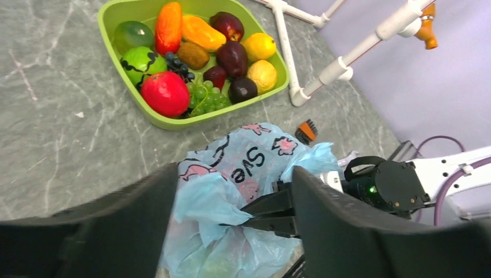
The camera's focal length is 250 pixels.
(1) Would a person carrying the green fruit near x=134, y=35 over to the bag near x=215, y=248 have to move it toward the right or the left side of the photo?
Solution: right
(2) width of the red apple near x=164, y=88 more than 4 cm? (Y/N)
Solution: Y
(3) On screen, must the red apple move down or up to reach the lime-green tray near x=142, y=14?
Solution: up
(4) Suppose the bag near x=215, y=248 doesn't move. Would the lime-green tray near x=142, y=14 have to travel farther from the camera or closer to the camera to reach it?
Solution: closer
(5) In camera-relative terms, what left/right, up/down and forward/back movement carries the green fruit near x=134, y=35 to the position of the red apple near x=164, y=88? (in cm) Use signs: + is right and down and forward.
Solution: [8.2, 11.6, -7.3]
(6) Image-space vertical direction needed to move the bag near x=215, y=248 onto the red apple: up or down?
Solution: up
